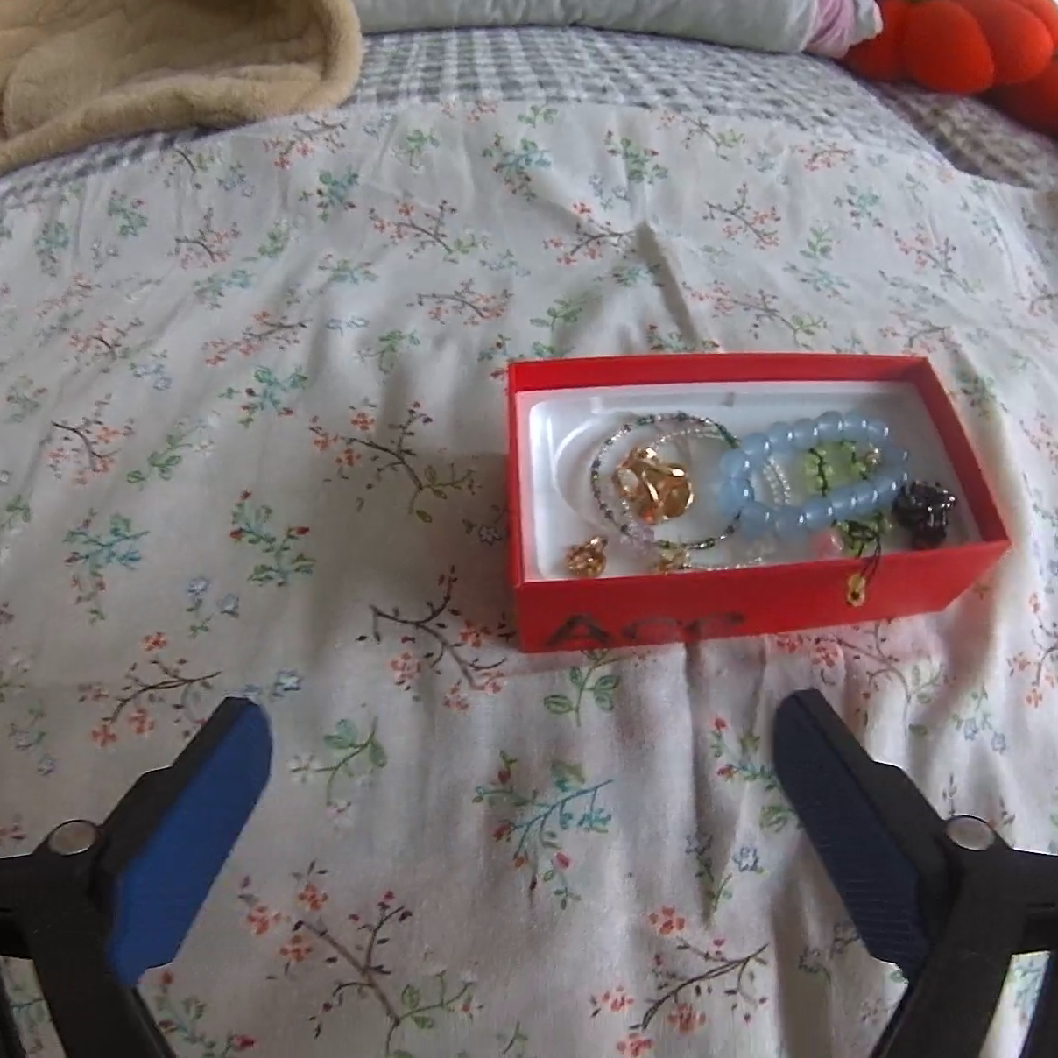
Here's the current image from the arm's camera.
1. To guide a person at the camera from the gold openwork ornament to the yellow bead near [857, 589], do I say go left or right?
Right
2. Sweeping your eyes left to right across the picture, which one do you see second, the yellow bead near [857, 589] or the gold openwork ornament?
The yellow bead
